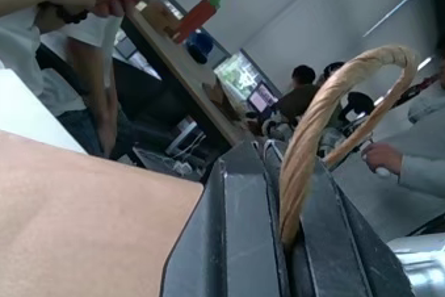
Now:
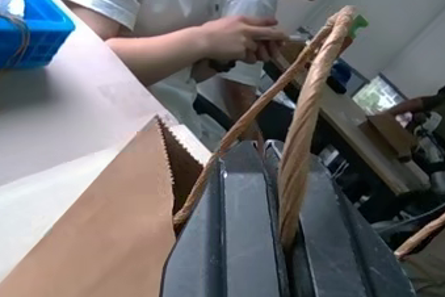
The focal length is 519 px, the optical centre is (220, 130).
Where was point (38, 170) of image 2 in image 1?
out of view
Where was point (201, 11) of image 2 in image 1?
out of view
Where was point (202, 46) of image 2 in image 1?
out of view
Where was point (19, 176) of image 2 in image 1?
out of view
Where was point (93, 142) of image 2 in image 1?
out of view
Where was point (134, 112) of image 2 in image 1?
out of view
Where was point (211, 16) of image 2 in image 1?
out of view
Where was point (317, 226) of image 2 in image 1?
on the gripper
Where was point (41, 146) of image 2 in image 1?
out of view
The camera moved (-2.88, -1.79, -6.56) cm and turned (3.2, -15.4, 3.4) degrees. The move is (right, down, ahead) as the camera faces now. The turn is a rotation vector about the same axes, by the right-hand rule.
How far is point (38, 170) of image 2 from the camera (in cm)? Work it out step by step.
In image 1: out of view, so can't triangulate
Estimated depth ≈ 41.1 cm
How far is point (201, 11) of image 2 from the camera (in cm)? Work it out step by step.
In image 1: out of view, so can't triangulate
Estimated depth ≈ 103.9 cm
